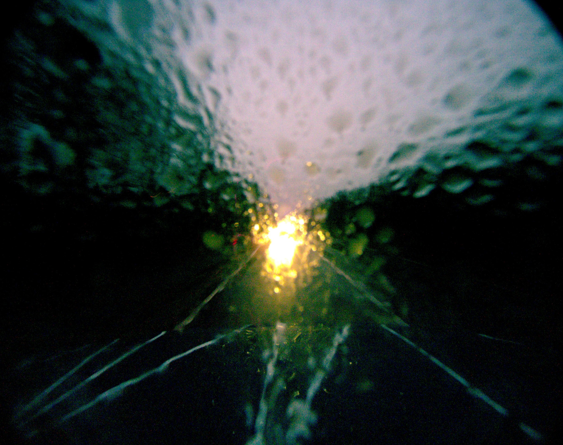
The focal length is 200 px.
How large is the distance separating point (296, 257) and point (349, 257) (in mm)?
2488

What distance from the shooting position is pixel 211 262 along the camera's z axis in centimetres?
943

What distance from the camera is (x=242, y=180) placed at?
2076 inches

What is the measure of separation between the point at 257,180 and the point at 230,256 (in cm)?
5718

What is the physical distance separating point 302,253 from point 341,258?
7.12ft

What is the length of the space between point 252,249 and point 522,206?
15.6 metres

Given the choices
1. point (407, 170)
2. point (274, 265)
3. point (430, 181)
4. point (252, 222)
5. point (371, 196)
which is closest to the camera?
point (274, 265)

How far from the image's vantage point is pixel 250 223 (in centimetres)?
6514

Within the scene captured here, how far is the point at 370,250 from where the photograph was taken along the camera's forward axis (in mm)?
11646

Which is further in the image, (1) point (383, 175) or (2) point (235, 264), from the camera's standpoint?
(1) point (383, 175)

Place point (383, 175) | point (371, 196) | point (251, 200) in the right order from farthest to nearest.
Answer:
point (251, 200)
point (371, 196)
point (383, 175)

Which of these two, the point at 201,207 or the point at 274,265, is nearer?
the point at 274,265

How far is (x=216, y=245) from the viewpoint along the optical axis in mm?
18382

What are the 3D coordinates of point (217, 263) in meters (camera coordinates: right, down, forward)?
(-2.88, 1.73, 8.81)

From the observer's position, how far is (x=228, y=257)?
10930 millimetres

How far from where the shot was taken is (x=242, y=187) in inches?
1879

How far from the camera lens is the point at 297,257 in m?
9.46

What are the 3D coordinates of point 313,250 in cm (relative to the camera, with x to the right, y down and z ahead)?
(185, 154, 1188)

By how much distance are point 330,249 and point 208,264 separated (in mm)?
7257

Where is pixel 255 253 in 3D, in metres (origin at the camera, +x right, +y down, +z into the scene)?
(-1.54, 1.65, 11.23)

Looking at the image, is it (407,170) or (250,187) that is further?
(250,187)

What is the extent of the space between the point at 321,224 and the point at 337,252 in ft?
172

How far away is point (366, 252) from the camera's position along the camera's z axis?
1091cm
